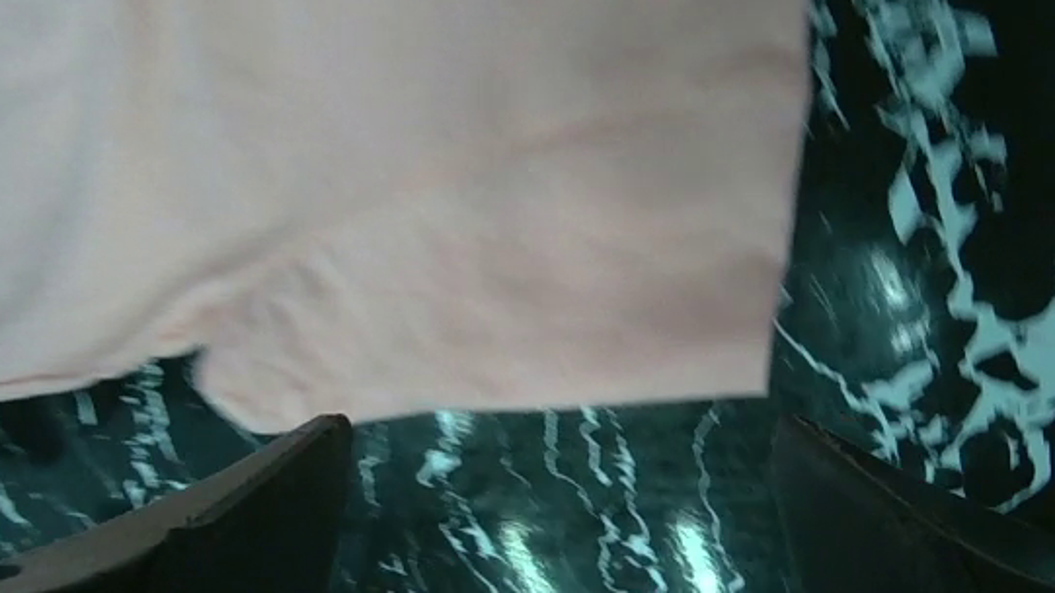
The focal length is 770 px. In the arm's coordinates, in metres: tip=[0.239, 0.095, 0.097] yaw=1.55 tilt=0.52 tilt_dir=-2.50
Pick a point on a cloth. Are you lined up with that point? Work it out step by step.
Cloth: pixel (400, 137)
Going straight down, the gripper lands at: (661, 275)
Offset right in the picture ≈ -0.081 m
Offset up in the picture ≈ 0.035 m
Picture right, in the arm's axes = (cos(yaw), sin(yaw)) = (cos(1.55), sin(1.55)) = (0.021, 1.000)
Picture up, in the arm's axes = (-sin(yaw), cos(yaw)) = (-1.000, 0.021)
Move = offset right * picture right + offset up * picture up = -0.081 * (0.021, 1.000) + 0.035 * (-1.000, 0.021) = (-0.037, -0.080) m
Goal = tip + move = (0.239, 0.095) + (-0.037, -0.080) = (0.202, 0.015) m
Distance to move = sqrt((-0.037)^2 + (-0.080)^2) = 0.088 m
Lined up (within 0.02 m)? 0.088 >= 0.02, so no
